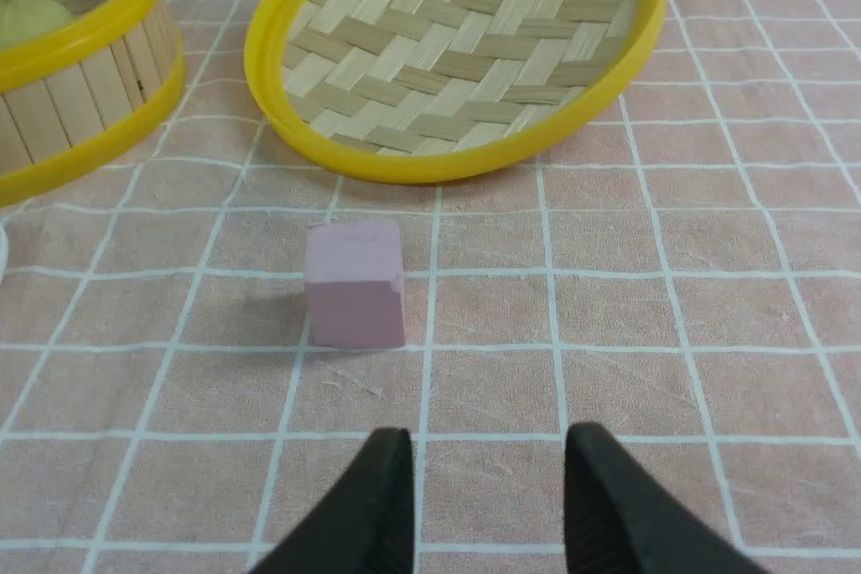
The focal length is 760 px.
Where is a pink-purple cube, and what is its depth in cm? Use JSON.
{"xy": [356, 285], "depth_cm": 26.8}
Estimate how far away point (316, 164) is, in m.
0.381
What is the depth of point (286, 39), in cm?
44.4
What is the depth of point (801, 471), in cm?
24.7
